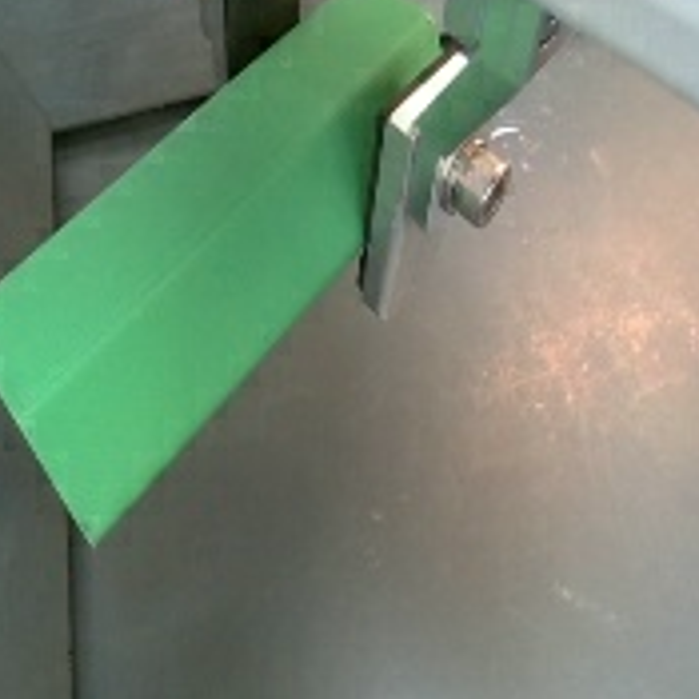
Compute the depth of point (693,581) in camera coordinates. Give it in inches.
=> 7.2
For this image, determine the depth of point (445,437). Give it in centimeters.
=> 19.5
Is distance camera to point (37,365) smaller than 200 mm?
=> Yes.
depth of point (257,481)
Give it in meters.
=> 0.184
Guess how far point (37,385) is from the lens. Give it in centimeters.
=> 9.7
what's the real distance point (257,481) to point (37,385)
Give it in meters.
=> 0.094
